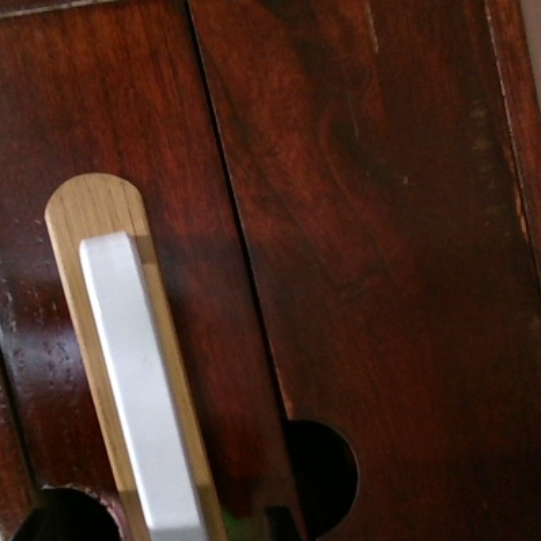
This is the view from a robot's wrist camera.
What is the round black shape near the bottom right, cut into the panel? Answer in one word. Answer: Hole
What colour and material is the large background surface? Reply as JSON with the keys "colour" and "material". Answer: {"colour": "dark reddish brown", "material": "wood"}
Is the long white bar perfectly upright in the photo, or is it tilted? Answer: Slightly tilted
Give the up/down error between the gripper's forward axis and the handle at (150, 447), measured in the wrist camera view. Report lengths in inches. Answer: 1.1 up
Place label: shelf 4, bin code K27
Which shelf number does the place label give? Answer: The label gives shelf 4.
